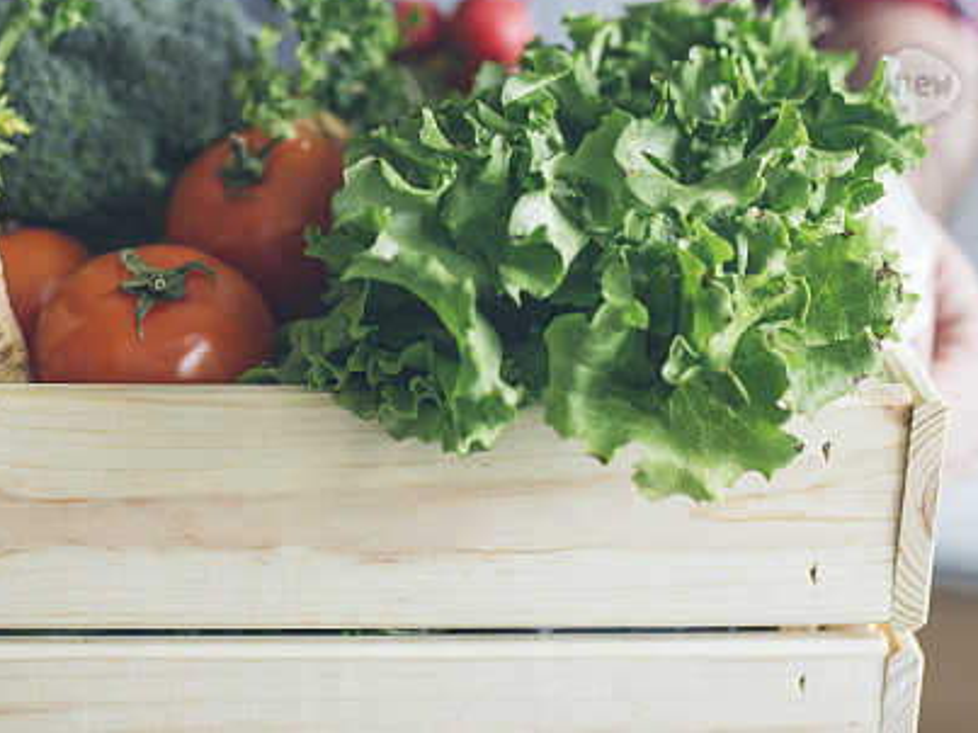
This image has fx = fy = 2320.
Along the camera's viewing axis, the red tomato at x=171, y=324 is 29.1 inches out.
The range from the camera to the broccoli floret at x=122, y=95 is 32.9 inches.
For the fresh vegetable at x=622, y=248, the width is 7.9 inches.
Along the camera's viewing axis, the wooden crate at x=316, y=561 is 28.9 inches out.
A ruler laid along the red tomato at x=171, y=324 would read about 3.1 inches.
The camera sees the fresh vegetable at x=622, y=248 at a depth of 27.7 inches.
